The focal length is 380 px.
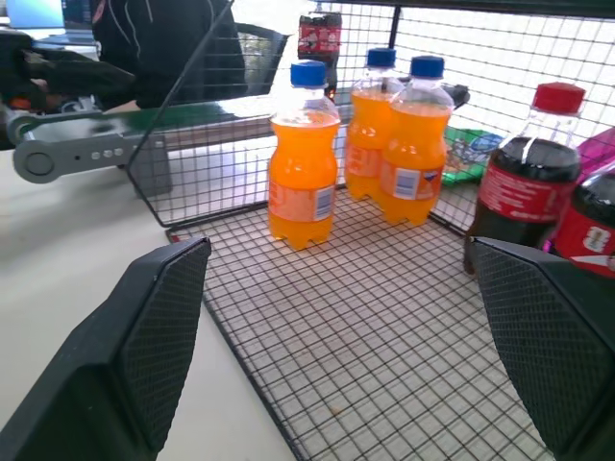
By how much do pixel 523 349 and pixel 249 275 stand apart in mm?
267

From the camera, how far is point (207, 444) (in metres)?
0.203

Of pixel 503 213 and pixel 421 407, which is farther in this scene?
pixel 503 213

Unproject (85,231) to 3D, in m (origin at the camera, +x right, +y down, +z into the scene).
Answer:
(-0.217, 0.003, 0.377)

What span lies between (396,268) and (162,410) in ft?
0.970

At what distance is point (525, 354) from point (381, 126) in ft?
1.150

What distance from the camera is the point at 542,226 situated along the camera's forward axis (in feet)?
0.915

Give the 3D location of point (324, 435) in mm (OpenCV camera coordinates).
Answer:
(12, 115, 209)

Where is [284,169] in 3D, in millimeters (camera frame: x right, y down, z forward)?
(-15, -50, 320)

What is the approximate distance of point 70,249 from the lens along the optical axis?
0.350 meters

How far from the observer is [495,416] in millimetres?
224

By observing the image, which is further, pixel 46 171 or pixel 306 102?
pixel 46 171

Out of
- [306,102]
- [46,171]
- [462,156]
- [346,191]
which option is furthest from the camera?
[462,156]

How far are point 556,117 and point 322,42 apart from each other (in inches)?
11.48

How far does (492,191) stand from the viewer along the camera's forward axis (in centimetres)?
28.6

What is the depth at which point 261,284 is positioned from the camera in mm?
317

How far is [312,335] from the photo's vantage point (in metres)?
0.272

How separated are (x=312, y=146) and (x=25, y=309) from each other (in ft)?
0.829

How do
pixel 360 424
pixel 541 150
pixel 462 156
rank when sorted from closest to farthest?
pixel 360 424 → pixel 541 150 → pixel 462 156

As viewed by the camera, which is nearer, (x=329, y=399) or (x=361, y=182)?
(x=329, y=399)

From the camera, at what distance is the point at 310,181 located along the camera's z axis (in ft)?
1.059

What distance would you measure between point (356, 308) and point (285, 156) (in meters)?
0.137

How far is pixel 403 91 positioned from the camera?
0.353 metres
